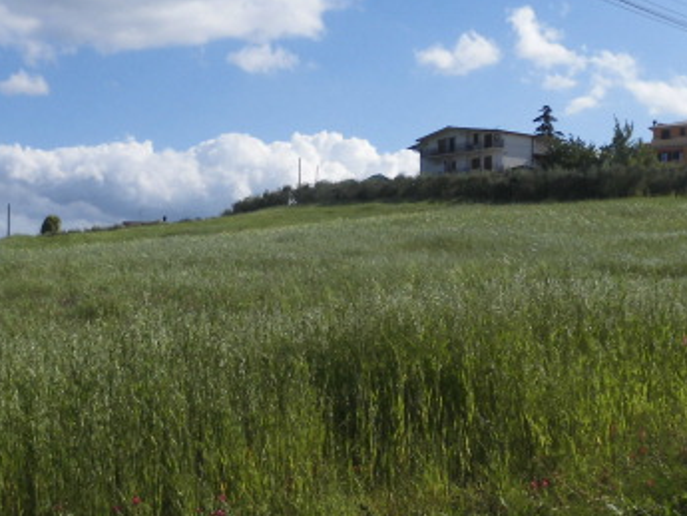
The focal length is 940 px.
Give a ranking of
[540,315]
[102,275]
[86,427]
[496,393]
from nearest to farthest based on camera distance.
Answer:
[86,427]
[496,393]
[540,315]
[102,275]

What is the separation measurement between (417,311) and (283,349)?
72.1 inches

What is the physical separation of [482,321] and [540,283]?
3.91 metres

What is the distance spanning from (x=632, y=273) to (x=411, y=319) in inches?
513

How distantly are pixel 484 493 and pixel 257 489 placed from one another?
1.38m

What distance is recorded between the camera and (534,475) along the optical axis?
20.2 ft

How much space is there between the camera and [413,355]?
7821 millimetres

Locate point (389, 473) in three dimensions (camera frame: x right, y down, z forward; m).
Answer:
(0.30, 1.42, 6.19)

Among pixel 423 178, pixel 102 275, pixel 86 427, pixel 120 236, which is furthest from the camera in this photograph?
pixel 423 178

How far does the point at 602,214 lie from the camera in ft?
144

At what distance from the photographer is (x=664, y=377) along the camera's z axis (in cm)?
823

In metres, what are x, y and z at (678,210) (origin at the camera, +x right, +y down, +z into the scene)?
(15.43, -2.18, 44.75)

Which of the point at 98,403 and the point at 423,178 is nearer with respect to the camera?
the point at 98,403

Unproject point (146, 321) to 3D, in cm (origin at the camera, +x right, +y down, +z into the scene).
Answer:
(-217, 70, 1024)

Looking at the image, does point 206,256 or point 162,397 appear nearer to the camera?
point 162,397

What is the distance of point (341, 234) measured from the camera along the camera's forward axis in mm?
36039

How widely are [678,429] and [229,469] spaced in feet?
11.0

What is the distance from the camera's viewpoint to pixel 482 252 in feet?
91.5

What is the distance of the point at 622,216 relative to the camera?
142 feet

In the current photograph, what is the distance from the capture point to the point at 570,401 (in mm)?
7089

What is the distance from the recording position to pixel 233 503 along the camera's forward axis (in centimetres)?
516

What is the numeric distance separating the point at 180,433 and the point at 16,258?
19350 millimetres

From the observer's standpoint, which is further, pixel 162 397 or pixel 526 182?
pixel 526 182
